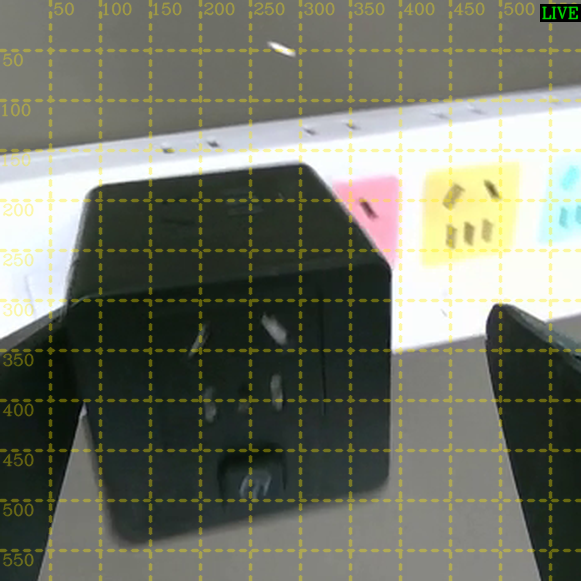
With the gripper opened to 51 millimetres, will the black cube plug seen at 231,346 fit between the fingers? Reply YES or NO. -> NO
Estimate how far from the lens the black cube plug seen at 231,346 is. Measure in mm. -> about 135 millimetres
